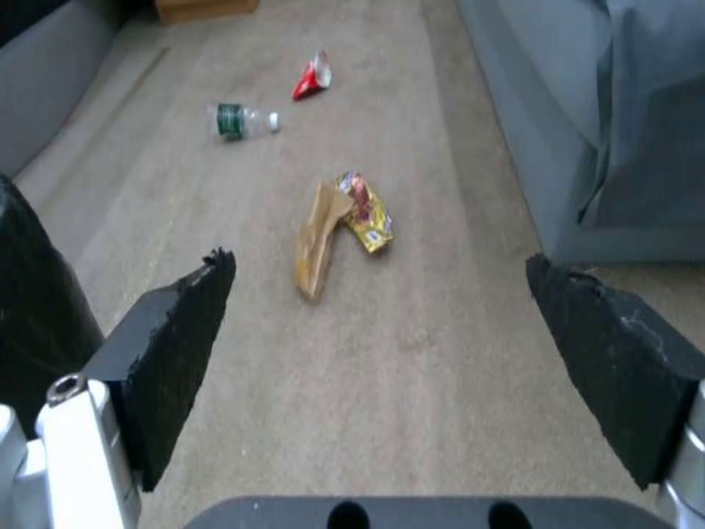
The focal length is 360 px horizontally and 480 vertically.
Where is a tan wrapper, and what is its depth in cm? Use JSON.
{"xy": [331, 204], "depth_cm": 65.4}
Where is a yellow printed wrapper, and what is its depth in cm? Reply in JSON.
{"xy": [368, 219], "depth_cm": 66.3}
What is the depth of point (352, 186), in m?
0.71
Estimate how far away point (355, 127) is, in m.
0.88
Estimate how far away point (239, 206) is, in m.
0.75
